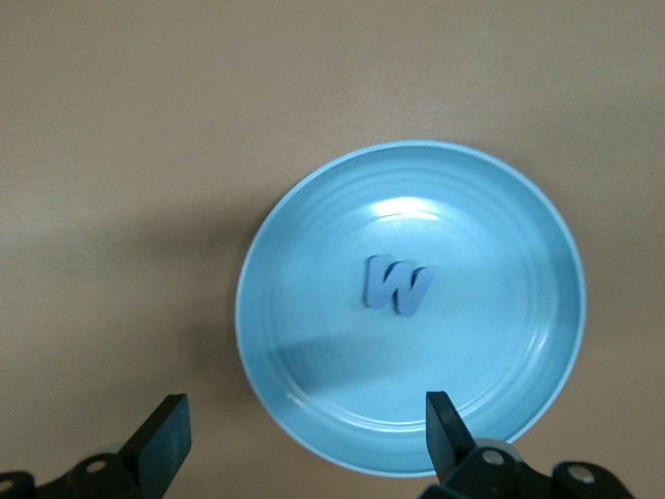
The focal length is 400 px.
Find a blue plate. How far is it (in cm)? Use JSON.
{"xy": [414, 269], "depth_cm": 24.1}
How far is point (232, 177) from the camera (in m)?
0.24
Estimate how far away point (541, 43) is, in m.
0.23
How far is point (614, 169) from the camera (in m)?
0.24
